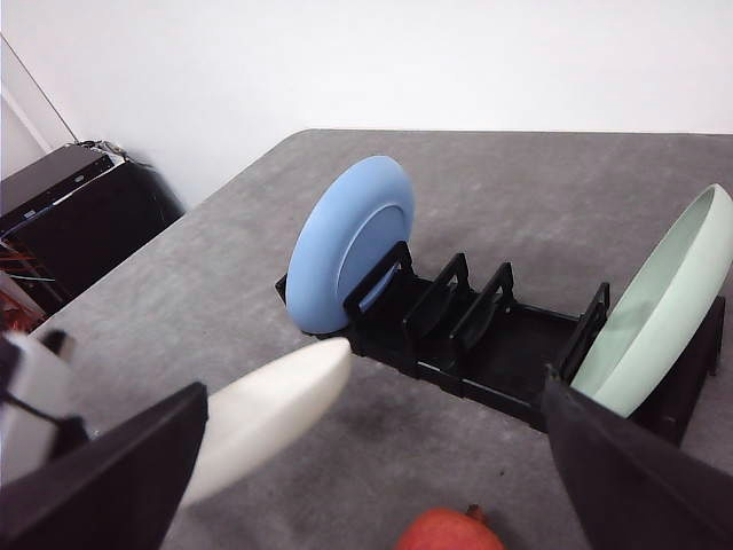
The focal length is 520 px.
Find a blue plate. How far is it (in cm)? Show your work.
Location: (362, 214)
Opposite edges: (292, 318), (400, 168)
Apparent size = sqrt((400 - 292)^2 + (318 - 168)^2) = 185 px
Actual size ≈ 18.4 cm
Distance from the camera = focal length * actual size / apparent size = 520 * 18.4 / 185 = 51.7 cm
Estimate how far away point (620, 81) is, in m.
0.69
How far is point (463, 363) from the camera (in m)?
0.47
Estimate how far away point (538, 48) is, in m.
0.72
